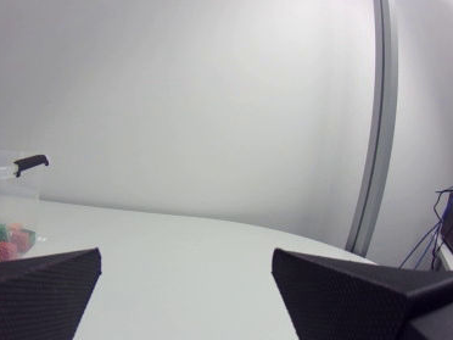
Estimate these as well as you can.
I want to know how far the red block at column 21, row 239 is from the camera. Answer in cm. 41.8 cm
